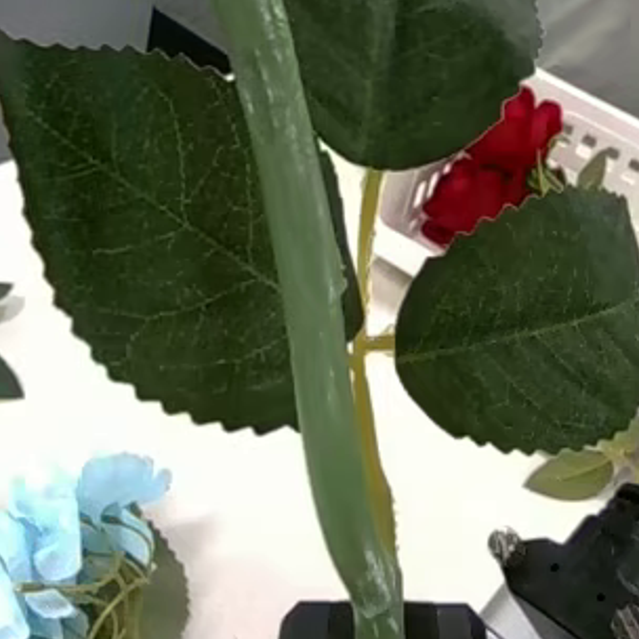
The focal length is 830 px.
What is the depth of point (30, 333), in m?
0.500
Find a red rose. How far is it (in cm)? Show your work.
Pixel: (522, 133)
Edge pixels: (495, 167), (548, 101)
Apparent size = sqrt((548 - 495)^2 + (167 - 101)^2) = 85 px
Real size ≈ 6.8 cm
Depth = focal length * real size / apparent size = 830 * 6.8 / 85 = 66.4 cm
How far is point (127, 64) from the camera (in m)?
0.093
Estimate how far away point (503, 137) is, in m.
0.677
